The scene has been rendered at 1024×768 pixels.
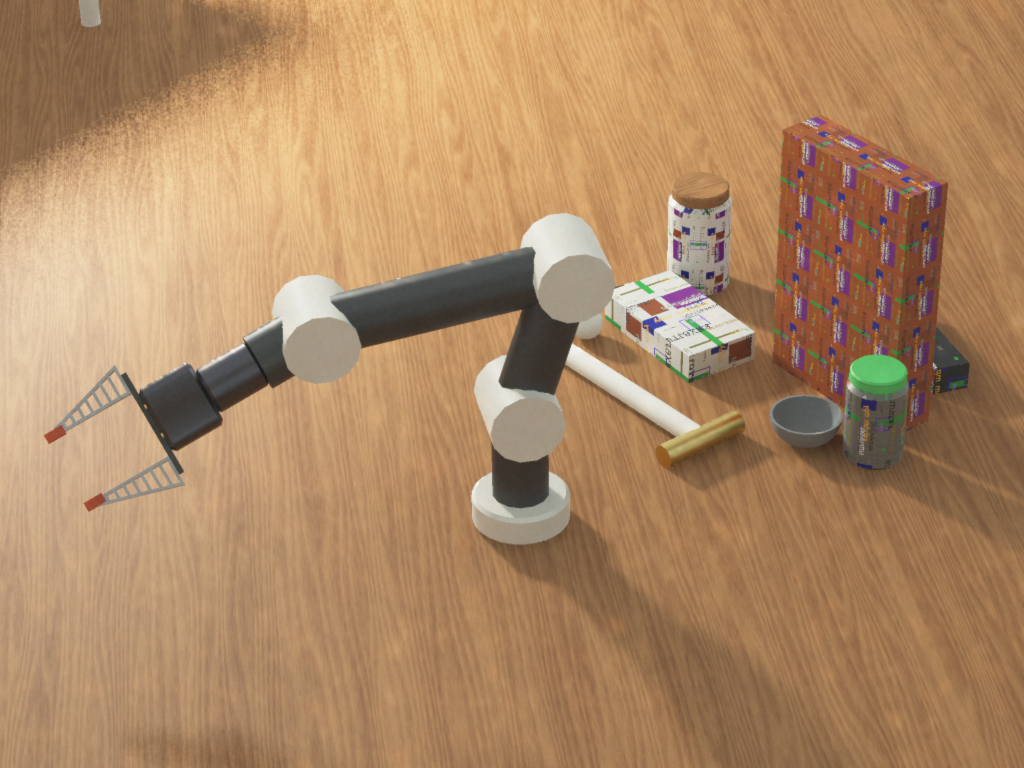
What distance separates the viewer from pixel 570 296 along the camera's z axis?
8.992ft

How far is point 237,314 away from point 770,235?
0.682 m

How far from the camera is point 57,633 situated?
2.770m

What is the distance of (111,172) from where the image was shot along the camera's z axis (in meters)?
3.604

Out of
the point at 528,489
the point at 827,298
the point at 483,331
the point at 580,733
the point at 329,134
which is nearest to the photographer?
the point at 580,733

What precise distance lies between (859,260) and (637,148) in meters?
0.711

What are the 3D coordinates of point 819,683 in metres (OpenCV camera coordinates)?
(0.303, 0.295, 2.687)

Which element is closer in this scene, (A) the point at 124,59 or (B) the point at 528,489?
(B) the point at 528,489

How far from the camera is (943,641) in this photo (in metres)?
2.740

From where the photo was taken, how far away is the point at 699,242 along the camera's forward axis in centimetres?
326.4

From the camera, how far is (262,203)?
3.527 meters

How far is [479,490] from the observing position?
9.558ft

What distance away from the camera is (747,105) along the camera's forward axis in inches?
147.38

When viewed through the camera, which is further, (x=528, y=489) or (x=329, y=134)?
(x=329, y=134)

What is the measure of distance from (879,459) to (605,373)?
342 mm

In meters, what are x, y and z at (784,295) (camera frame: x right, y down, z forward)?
(0.312, -0.101, 3.122)

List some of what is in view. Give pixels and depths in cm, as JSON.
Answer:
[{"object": "box", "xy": [856, 261], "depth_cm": 299.2}]

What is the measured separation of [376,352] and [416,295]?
455 mm
